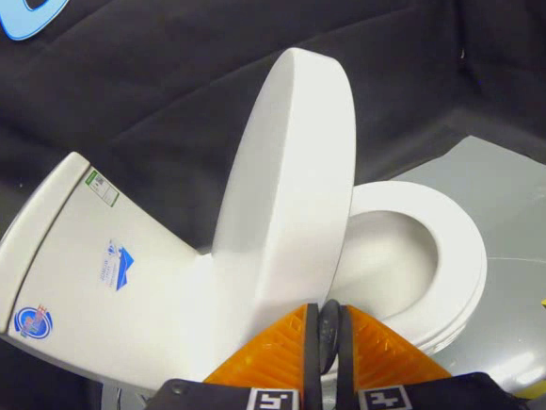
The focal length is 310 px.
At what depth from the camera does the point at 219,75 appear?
2.453 ft

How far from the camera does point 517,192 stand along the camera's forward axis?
69.0 cm

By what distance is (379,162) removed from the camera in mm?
1045

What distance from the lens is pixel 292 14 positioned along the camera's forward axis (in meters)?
0.654

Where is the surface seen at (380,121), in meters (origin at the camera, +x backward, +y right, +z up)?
(-0.938, 0.351, 0.317)

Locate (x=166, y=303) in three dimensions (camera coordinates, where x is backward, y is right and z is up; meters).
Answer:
(-0.448, -0.173, -0.178)

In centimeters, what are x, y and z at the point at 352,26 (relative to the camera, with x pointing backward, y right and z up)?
(-69.6, 20.1, 56.2)

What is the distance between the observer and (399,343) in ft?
0.320

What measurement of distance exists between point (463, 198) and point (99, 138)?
3.621 ft

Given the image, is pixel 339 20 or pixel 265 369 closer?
pixel 265 369

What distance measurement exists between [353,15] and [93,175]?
0.771 meters

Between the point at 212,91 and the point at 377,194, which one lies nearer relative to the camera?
the point at 377,194

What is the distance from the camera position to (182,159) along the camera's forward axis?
90.8cm

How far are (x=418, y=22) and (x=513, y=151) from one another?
581 millimetres

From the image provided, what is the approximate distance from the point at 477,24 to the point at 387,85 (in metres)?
0.407

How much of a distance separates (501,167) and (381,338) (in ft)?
3.141

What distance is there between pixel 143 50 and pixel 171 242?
1.823 ft

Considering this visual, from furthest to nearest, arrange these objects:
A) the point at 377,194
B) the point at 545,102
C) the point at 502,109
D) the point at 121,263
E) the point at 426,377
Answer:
the point at 502,109
the point at 545,102
the point at 377,194
the point at 121,263
the point at 426,377

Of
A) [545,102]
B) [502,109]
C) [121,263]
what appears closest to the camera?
[121,263]

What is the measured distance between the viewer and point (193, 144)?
2.887 ft

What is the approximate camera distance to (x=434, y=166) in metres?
0.915

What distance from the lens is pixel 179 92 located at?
0.759 metres
